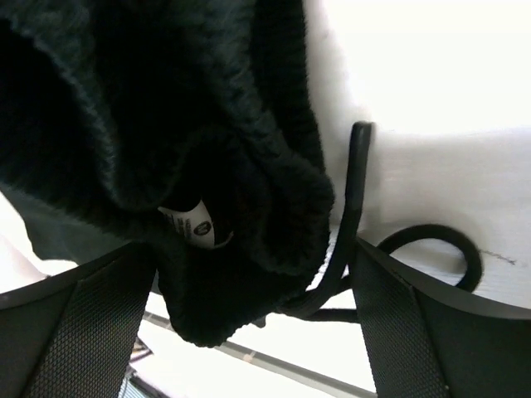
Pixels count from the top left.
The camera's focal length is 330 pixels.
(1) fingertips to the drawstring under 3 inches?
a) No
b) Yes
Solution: b
